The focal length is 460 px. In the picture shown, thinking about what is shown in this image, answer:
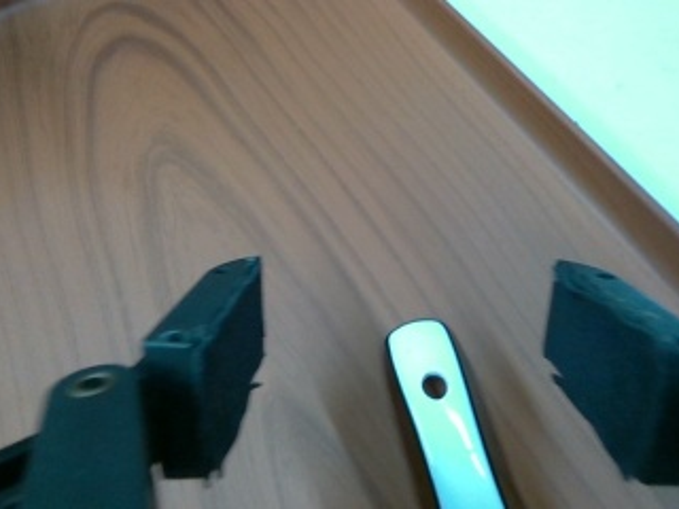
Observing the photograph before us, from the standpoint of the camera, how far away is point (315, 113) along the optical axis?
6.67 inches

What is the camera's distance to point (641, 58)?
163mm

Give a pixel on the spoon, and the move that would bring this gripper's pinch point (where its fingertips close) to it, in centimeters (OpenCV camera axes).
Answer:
[442,408], offset (1.1, 3.0, -0.3)

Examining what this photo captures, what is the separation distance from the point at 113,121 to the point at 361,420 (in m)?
0.148

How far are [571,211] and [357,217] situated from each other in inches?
2.58

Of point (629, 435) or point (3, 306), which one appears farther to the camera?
point (3, 306)

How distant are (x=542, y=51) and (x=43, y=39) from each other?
8.45 inches

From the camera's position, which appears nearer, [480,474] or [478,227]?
[480,474]

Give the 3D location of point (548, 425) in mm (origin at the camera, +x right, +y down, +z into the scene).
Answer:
(52, 43, 113)

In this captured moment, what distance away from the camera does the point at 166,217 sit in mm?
159

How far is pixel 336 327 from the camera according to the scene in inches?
5.22

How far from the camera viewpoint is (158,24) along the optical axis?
0.674 feet

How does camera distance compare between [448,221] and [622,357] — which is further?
[448,221]

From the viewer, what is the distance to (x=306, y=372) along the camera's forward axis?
12.8cm

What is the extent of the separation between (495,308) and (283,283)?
0.063 meters

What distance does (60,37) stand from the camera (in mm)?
211

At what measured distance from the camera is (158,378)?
0.066 metres

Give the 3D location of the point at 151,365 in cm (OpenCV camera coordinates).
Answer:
(-2.6, 1.6, 6.6)
